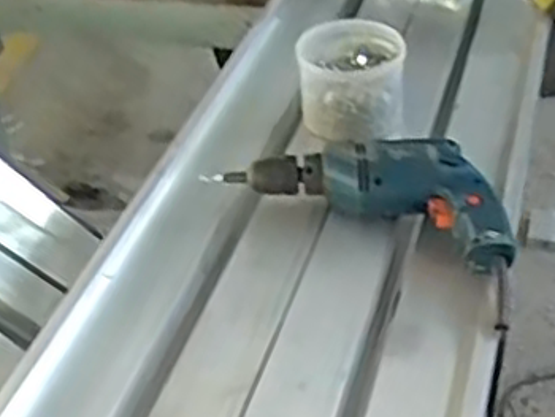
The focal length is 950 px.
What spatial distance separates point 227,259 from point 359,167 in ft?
0.51

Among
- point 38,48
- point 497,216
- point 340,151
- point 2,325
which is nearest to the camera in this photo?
point 497,216

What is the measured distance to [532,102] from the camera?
1820mm

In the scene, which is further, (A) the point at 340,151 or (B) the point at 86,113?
(B) the point at 86,113

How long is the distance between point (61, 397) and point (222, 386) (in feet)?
0.45

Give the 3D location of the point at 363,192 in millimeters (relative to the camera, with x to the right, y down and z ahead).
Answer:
(83, -15, 909)

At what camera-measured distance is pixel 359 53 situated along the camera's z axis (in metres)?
1.05

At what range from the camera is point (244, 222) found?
0.94m

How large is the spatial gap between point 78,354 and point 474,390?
340 millimetres

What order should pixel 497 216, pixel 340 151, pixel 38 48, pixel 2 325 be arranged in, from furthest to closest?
1. pixel 38 48
2. pixel 2 325
3. pixel 340 151
4. pixel 497 216

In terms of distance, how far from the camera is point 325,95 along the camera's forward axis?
1.02m

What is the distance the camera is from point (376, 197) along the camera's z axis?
0.91 meters

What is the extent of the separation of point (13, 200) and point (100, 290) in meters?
0.65

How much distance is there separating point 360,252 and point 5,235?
0.67 metres

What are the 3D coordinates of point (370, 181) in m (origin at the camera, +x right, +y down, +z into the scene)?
(0.089, -0.025, 0.905)

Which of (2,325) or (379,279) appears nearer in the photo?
(379,279)

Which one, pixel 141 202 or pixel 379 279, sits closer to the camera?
pixel 379 279

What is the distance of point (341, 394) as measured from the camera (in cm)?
74.5

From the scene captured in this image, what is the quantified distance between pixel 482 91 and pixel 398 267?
31.8cm

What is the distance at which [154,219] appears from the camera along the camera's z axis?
3.061 ft

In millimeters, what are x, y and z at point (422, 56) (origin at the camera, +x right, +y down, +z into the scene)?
(210, -218, 1381)

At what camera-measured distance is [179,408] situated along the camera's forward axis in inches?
29.76

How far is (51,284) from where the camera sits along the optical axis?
4.486 ft
